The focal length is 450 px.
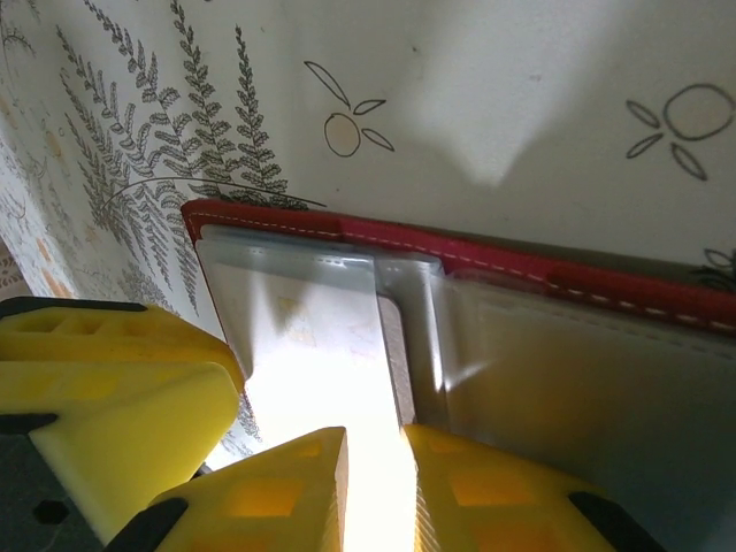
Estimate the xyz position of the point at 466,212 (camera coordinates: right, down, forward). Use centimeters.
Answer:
(1.5, -1.0, 6.9)

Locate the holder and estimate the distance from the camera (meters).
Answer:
[552, 268], 0.062 meters

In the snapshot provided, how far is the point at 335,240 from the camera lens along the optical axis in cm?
8.9

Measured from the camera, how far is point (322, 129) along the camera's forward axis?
0.082 meters

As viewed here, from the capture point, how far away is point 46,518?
8.6cm

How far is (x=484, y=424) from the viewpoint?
0.081 metres

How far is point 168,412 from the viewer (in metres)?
0.098

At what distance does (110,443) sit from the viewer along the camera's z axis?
0.088m

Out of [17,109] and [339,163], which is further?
[17,109]

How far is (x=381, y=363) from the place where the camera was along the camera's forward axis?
89 mm

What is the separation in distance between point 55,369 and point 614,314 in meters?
0.112

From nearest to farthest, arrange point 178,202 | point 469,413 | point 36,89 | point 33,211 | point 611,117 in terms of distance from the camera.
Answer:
point 611,117 < point 469,413 < point 178,202 < point 36,89 < point 33,211

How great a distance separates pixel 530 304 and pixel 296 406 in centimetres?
7.6

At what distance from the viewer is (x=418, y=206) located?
75 mm

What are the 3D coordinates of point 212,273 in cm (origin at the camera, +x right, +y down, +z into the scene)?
(-4.0, -0.1, 11.4)

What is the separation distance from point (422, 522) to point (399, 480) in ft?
0.127

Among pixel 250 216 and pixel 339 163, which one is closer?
pixel 339 163

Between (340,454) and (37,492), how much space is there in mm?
58
